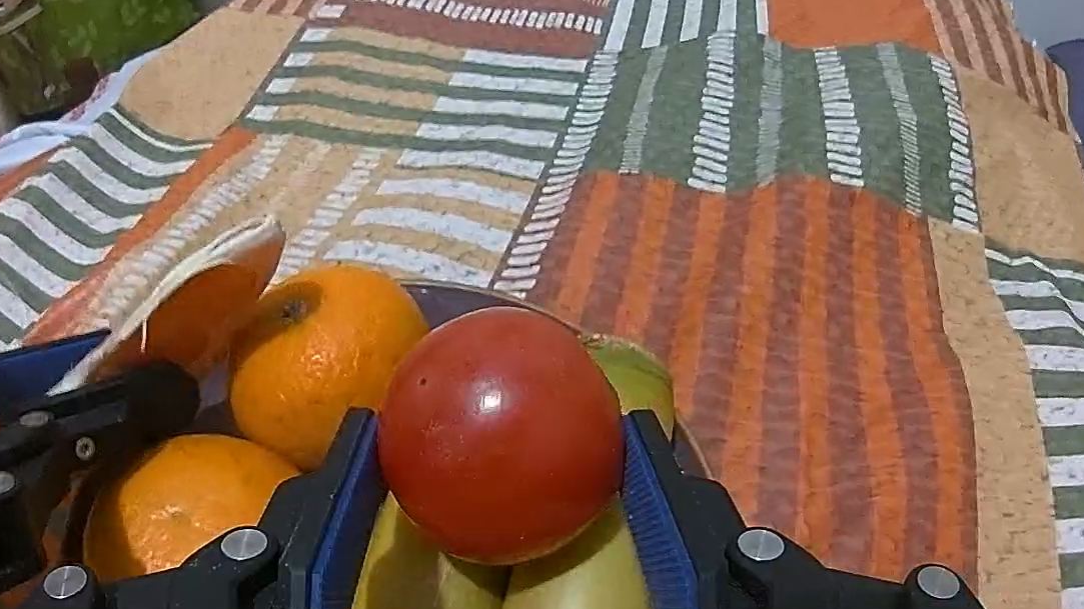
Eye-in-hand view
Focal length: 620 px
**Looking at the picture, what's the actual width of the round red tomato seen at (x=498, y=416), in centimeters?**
About 4.5cm

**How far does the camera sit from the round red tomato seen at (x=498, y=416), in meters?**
About 0.105m

